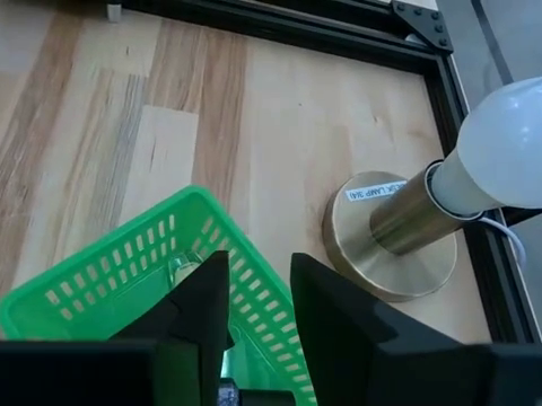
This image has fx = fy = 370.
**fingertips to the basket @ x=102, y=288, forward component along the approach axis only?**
That'd be 7.5 centimeters.

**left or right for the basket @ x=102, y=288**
Should be left.

